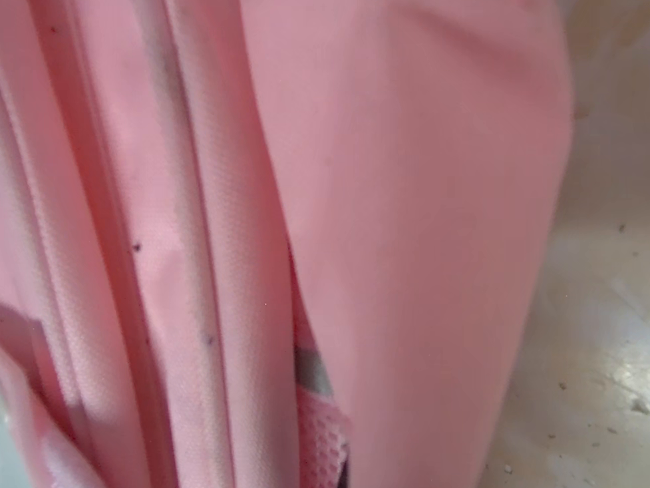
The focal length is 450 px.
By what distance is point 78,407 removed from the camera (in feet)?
0.420

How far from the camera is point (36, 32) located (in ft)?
0.353

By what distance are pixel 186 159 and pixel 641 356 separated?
4.76 inches

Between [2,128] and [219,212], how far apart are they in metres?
0.051

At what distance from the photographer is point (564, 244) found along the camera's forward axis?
0.113m

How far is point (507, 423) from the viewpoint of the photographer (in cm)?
14.5

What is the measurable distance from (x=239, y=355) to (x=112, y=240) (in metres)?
0.042

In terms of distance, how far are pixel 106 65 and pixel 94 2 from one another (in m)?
0.013

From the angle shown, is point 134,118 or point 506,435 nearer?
point 134,118

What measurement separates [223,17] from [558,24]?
74mm

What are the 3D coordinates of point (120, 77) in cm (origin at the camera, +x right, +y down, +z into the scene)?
(-4.6, -3.6, 10.6)

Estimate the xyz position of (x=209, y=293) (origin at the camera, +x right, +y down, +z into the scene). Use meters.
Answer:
(-0.025, 0.010, 0.107)

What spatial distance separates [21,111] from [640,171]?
0.465 feet

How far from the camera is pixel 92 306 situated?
12.0 cm

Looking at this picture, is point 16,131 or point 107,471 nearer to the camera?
point 16,131

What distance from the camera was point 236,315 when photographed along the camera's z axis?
0.107 metres

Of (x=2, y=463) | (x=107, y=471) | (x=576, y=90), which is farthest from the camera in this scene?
(x=2, y=463)

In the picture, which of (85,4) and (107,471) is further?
(107,471)

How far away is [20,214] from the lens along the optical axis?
11.2 cm

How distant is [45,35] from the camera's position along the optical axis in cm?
10.9

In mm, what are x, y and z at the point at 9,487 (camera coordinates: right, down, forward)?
(-101, 73, 169)

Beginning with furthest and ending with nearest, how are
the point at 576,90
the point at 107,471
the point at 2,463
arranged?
the point at 2,463, the point at 107,471, the point at 576,90

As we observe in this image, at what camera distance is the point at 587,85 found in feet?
0.316
